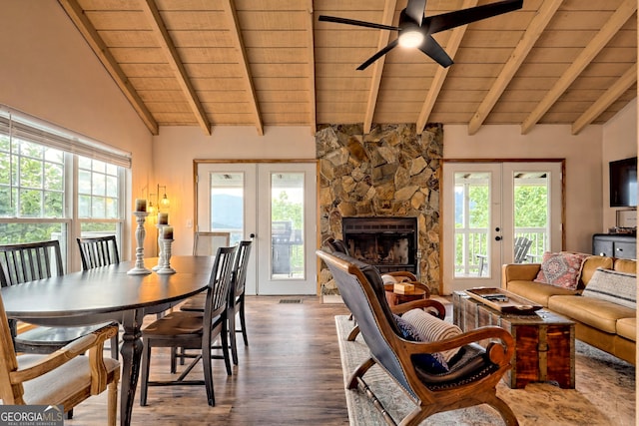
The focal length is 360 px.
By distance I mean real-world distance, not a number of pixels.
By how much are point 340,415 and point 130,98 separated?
15.0 feet

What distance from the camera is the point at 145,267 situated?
265 centimetres

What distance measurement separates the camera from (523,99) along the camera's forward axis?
488 centimetres

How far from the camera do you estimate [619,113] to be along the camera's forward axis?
516 centimetres

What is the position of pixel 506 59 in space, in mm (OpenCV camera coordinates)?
(2209, -1814, 4207)

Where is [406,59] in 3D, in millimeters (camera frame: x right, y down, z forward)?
(1036, -1823, 4227)

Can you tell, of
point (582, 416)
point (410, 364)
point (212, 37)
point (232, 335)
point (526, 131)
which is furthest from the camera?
point (526, 131)

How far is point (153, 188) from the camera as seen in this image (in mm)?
5375

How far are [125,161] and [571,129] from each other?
253 inches

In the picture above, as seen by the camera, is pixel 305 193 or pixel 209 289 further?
pixel 305 193

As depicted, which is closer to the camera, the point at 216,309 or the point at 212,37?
the point at 216,309

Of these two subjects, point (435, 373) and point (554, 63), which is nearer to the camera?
point (435, 373)

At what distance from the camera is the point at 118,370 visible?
1.73 m

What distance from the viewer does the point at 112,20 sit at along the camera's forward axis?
376 centimetres

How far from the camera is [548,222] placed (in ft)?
17.7

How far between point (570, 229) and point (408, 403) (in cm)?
464

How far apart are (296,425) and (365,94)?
13.1ft

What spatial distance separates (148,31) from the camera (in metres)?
3.89

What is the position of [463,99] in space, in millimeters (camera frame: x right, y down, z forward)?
(1976, -1559, 4883)

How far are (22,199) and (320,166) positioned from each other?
137 inches

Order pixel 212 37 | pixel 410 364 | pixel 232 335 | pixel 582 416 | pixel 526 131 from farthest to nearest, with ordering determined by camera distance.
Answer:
pixel 526 131 > pixel 212 37 > pixel 232 335 > pixel 582 416 > pixel 410 364

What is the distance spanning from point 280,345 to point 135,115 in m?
3.76

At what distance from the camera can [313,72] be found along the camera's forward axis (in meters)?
4.18
